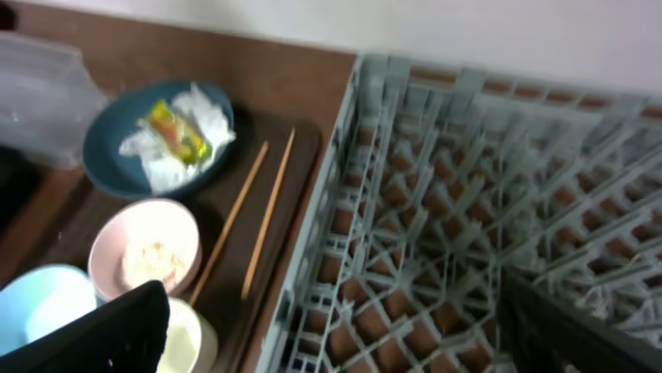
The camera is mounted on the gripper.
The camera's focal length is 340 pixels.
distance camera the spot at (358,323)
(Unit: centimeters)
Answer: 36.7 cm
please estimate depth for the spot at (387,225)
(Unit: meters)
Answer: 0.416 m
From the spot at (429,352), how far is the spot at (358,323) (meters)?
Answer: 0.080 m
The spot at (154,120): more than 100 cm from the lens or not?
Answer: No
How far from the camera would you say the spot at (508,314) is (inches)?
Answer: 3.4 in
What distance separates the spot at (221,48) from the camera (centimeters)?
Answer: 60.1 cm
